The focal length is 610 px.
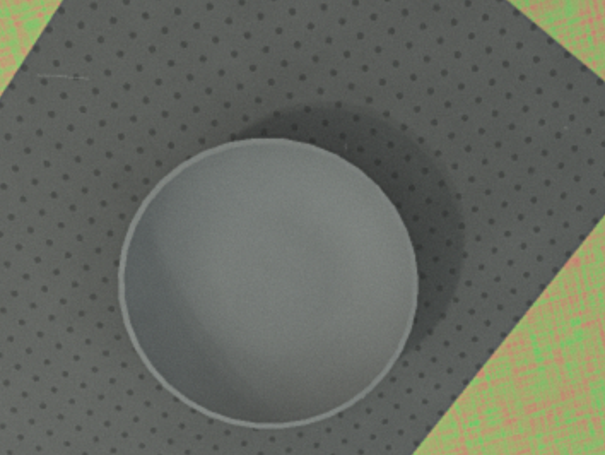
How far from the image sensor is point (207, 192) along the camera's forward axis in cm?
34.2

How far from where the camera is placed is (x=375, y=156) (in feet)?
1.15

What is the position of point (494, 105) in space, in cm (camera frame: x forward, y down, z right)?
(34.2, -6.9, 10.9)

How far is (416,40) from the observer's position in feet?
1.11

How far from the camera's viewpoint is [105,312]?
0.37 metres

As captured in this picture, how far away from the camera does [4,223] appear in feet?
1.19

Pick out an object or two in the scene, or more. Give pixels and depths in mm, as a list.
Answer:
- bowl (267, 283): 358 mm

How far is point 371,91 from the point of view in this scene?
0.34 m

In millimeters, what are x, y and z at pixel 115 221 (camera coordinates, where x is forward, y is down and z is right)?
(361, -3, -106)

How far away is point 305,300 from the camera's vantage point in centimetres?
35.9

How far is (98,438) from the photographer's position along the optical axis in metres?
0.38
